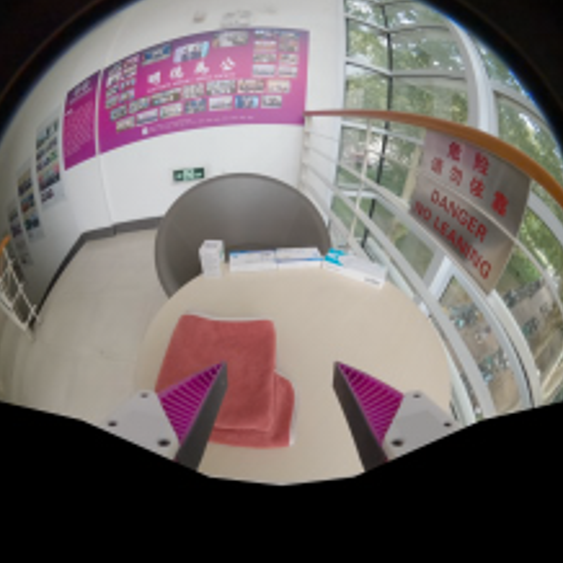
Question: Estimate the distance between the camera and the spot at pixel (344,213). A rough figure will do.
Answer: About 265 centimeters from the camera.

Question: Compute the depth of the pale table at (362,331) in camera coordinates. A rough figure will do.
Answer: I'd say 40 centimeters.

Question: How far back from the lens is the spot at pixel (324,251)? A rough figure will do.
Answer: Roughly 98 centimeters.

